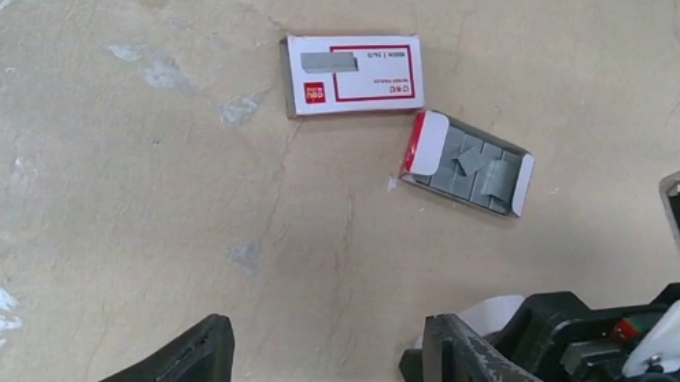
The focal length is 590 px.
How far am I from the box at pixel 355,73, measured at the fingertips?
0.169 metres
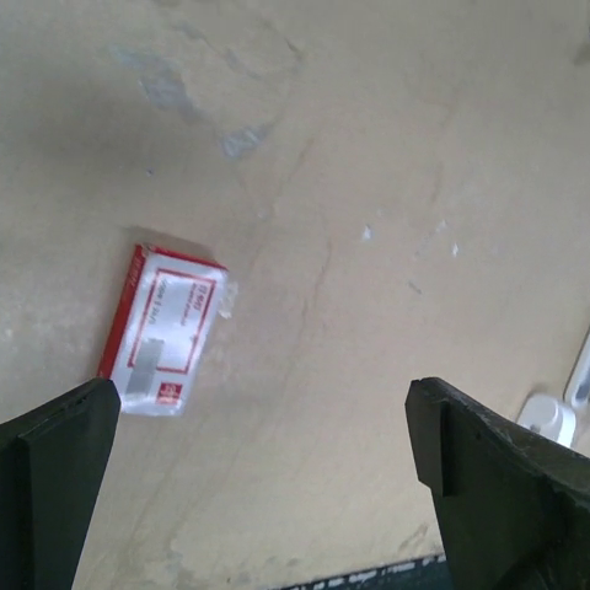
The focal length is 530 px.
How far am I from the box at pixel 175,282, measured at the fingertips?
0.083 metres
